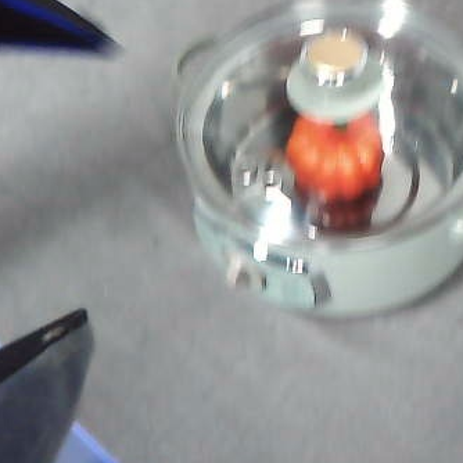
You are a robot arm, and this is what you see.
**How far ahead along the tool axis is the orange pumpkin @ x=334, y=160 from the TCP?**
35.0 centimeters

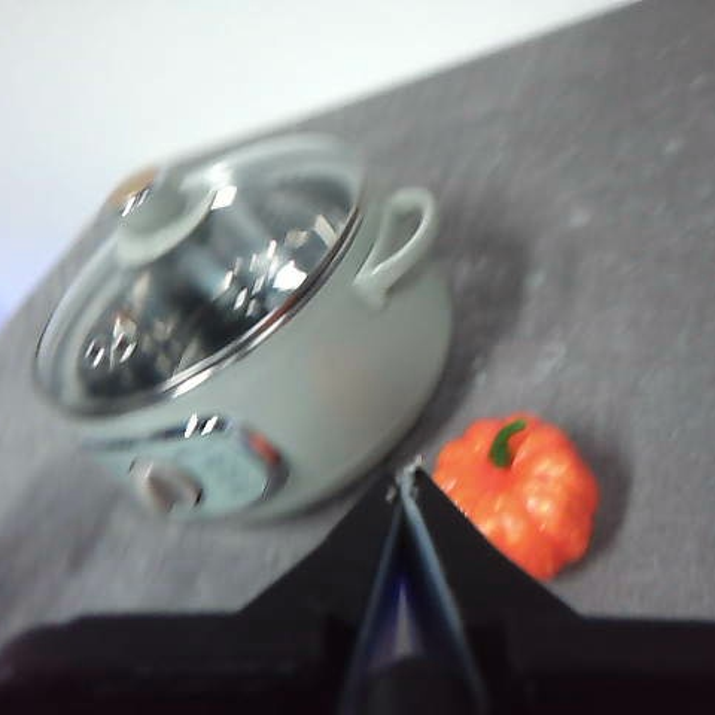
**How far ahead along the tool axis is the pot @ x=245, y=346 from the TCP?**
18.9 centimeters

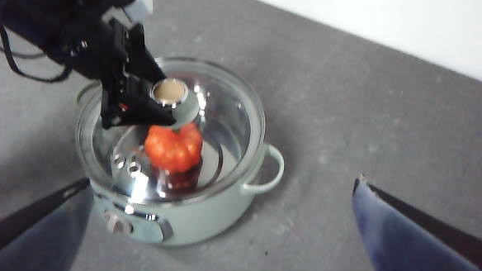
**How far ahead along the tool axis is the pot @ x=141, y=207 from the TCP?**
23.4 centimeters

